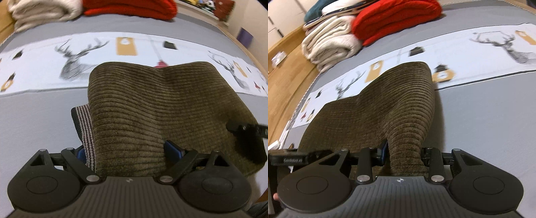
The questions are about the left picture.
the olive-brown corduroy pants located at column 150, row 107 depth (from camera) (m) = 0.163
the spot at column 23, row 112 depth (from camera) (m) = 0.197
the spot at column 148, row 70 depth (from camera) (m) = 0.190
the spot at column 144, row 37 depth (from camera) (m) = 0.410
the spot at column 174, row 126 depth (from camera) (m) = 0.165
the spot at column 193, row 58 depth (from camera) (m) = 0.374
